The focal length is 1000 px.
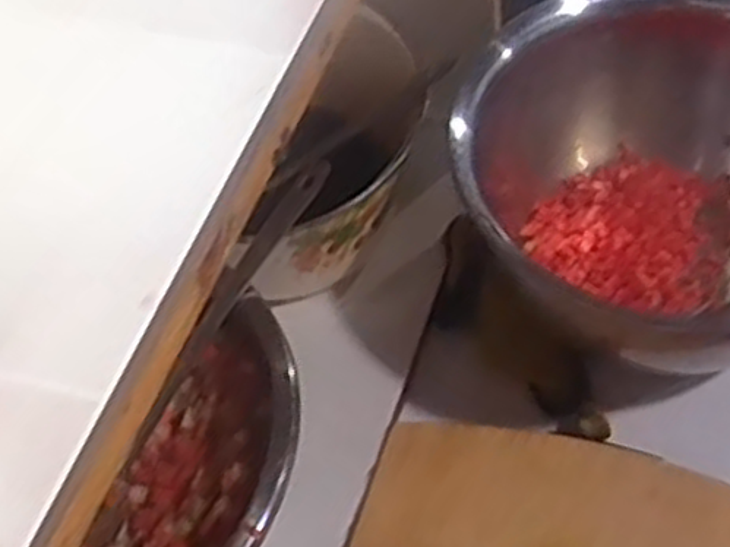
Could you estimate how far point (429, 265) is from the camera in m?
0.749

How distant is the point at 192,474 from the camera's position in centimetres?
62.7

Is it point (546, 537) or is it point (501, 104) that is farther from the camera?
point (501, 104)

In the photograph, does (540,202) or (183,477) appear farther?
(540,202)

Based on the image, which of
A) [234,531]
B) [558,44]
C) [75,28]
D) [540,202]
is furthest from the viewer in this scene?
[540,202]

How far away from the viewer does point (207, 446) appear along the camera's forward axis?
2.054ft

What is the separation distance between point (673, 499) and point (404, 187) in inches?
12.64

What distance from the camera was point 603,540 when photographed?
0.604 m

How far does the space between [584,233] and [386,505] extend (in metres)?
0.258

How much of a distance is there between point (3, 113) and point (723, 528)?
0.467m

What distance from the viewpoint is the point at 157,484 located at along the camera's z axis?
0.633 meters

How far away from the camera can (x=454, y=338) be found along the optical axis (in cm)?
72.7

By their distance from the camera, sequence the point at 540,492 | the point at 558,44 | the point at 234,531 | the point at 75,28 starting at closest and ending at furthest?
the point at 75,28, the point at 234,531, the point at 540,492, the point at 558,44

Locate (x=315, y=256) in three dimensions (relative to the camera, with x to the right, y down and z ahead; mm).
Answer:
(-33, -11, 677)

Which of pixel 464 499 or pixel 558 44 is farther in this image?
pixel 558 44

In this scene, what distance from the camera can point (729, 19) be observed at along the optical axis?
0.693 metres

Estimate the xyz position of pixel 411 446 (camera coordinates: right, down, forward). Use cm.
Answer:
(3.1, 11.4, 65.6)

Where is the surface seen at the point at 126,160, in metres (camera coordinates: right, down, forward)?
(-0.086, -0.041, 0.376)

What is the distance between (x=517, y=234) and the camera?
754 mm

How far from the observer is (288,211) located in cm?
60.1

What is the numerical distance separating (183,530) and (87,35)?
0.295 m

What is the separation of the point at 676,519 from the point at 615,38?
1.126ft

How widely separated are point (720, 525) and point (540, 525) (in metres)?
0.112
